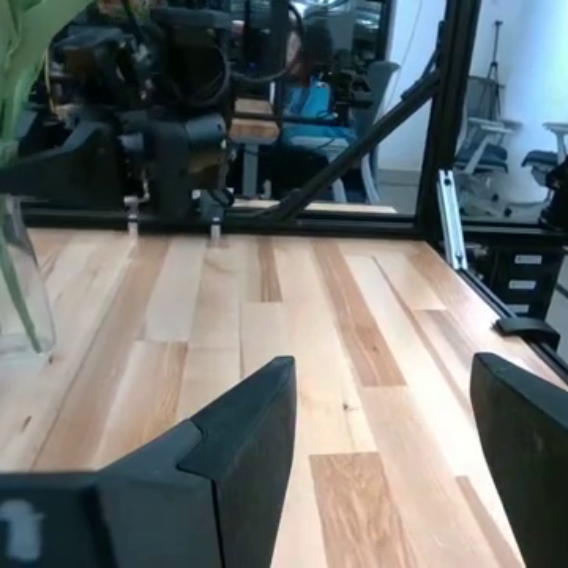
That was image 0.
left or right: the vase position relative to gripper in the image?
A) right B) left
B)
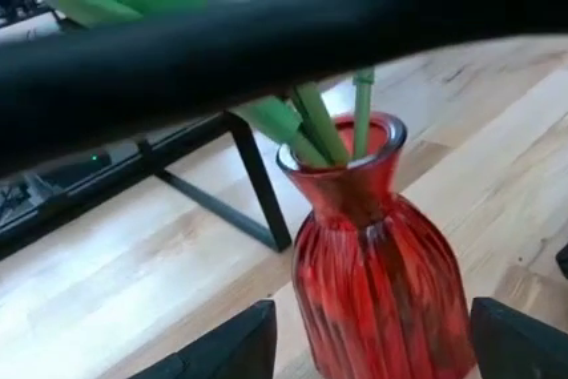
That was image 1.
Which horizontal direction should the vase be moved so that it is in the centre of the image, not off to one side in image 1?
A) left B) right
A)
